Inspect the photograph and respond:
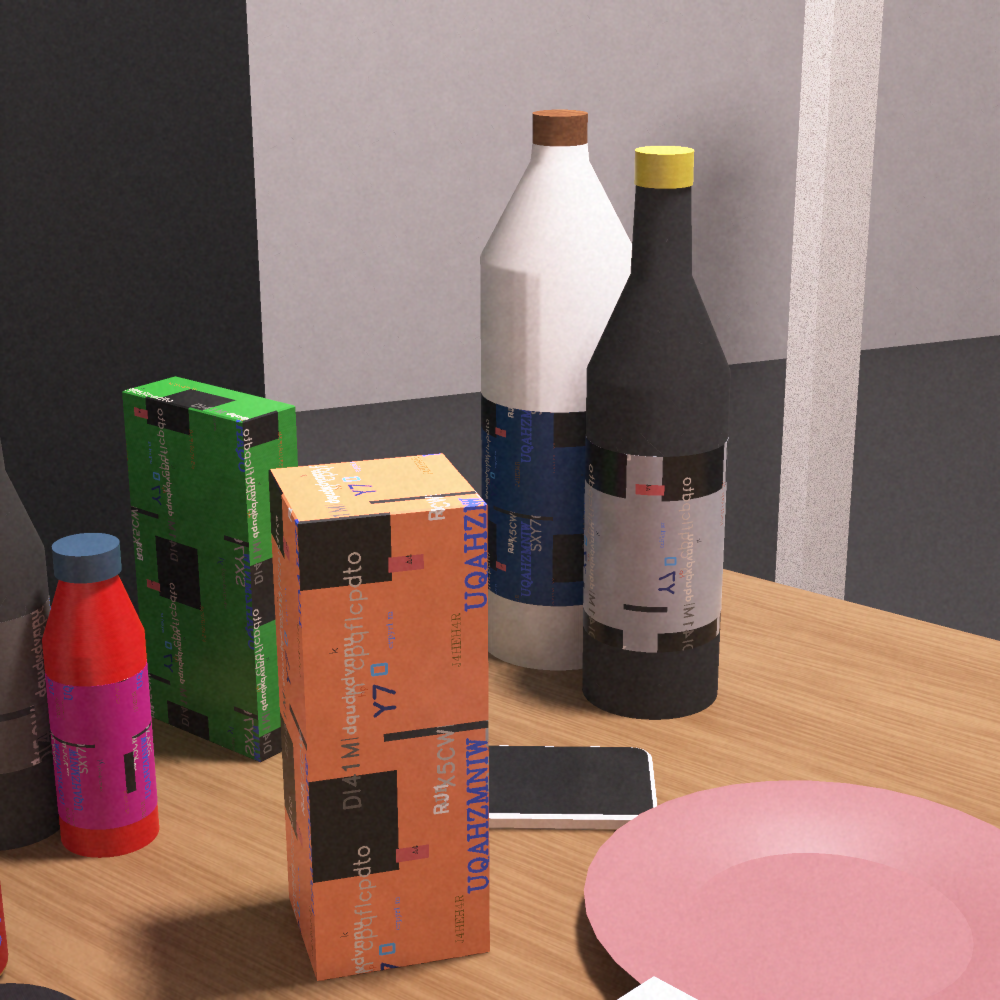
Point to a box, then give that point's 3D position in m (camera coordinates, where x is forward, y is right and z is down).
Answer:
(383, 710), at (0.702, -0.046, 0.083)

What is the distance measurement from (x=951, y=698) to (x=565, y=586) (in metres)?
0.223

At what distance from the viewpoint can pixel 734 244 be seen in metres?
4.174

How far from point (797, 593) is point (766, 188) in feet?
10.369

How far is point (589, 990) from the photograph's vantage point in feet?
2.389

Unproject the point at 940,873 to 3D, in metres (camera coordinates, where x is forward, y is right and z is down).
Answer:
(0.800, 0.199, 0.169)

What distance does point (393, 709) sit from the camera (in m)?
0.703

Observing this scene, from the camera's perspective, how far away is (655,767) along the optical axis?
91.0 centimetres

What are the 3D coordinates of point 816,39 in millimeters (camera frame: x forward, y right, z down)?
(2105, 376, -547)

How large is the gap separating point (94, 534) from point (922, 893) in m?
0.407

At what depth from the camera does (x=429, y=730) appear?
711 mm

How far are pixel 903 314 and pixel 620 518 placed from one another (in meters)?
3.636

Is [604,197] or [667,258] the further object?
[604,197]

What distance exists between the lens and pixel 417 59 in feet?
12.330

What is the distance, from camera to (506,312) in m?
0.964

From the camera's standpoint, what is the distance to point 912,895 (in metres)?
0.788

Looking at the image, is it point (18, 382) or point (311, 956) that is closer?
point (311, 956)
